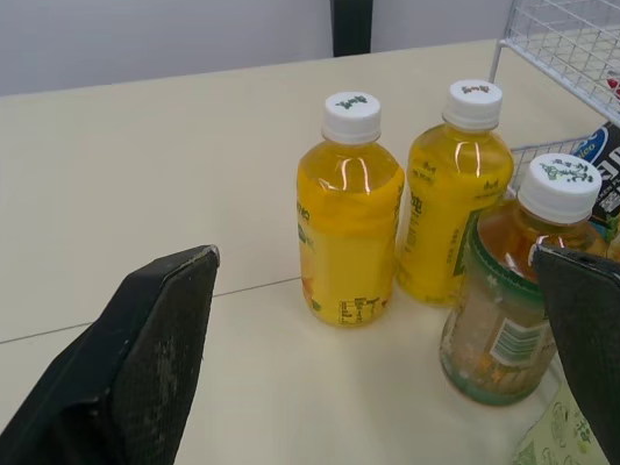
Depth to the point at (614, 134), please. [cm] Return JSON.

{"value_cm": 30.2}

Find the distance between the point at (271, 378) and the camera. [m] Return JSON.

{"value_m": 0.291}

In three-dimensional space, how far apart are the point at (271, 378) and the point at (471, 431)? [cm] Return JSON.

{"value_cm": 12.2}

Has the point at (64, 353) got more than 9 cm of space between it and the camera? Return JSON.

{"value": false}

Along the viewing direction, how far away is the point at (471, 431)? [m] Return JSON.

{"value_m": 0.258}

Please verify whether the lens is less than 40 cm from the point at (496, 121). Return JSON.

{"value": true}

